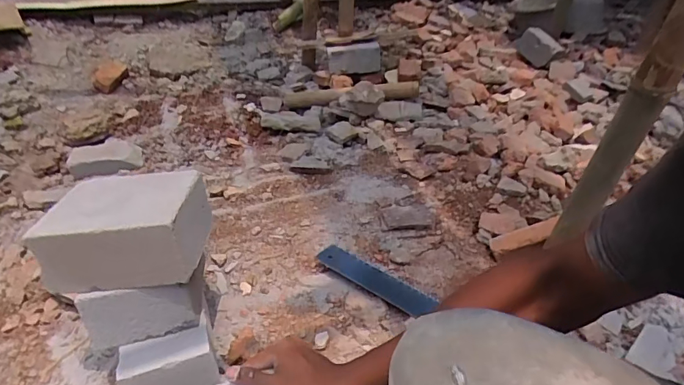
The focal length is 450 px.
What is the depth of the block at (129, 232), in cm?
64.4
